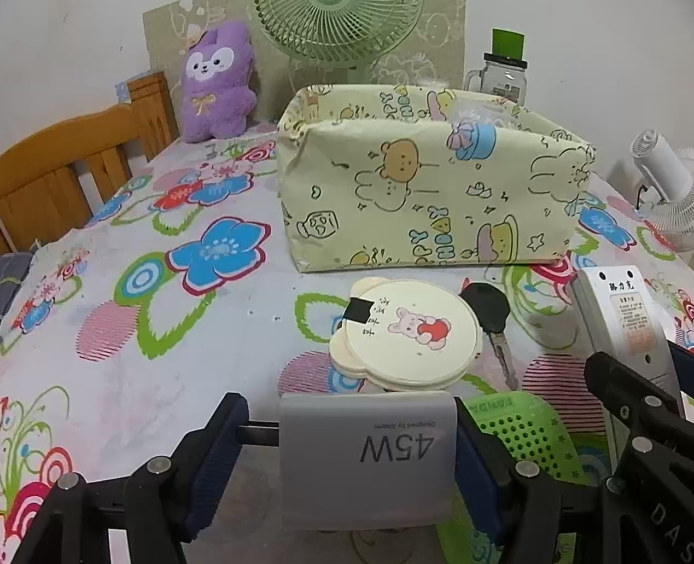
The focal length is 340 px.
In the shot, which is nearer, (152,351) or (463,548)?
(463,548)

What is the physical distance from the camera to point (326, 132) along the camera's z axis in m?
0.152

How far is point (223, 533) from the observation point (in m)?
0.102

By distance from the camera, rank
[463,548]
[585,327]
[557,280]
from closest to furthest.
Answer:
1. [463,548]
2. [585,327]
3. [557,280]

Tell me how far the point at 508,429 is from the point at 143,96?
70.7 centimetres

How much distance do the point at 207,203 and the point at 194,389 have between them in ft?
0.707

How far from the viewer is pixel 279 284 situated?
0.214m

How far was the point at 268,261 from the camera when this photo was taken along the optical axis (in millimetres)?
233

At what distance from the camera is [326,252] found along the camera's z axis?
0.206 meters

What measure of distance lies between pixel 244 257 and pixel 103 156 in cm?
60.2

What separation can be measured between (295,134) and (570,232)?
7.50 inches

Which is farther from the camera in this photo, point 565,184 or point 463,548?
point 565,184

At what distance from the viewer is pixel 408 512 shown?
0.083 metres

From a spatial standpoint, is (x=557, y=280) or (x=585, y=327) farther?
(x=557, y=280)

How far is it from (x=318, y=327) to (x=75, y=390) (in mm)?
162

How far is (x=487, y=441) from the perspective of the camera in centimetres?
8.1

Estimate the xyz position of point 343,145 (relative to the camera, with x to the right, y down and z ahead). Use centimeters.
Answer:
(-0.1, -6.8, 15.7)

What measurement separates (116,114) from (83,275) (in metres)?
0.468

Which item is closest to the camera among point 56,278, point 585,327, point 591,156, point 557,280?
point 585,327

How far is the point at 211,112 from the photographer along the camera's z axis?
462 mm

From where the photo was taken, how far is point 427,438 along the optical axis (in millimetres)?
91

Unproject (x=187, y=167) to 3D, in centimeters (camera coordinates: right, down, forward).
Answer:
(-21.7, -16.2, 40.8)

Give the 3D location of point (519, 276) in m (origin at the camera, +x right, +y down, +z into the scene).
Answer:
(0.121, -0.006, 0.216)
